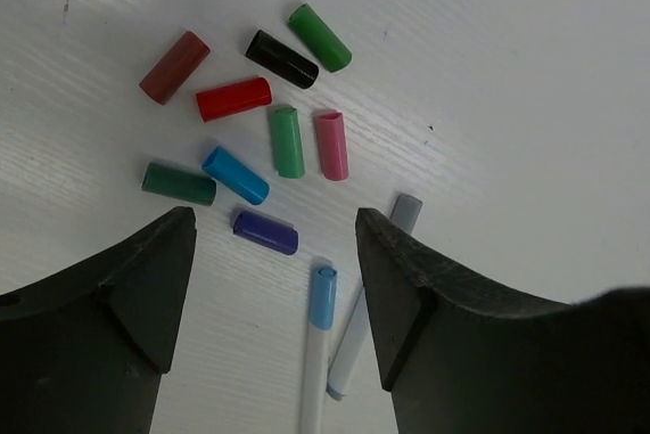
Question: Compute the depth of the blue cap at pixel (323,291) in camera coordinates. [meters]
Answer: about 0.226 meters

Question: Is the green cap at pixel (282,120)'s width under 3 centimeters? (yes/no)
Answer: yes

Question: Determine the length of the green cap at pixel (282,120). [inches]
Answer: about 1.2 inches

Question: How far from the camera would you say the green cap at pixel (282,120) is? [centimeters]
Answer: about 19.1 centimeters

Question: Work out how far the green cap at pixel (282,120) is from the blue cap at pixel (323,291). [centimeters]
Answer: about 9.2 centimeters

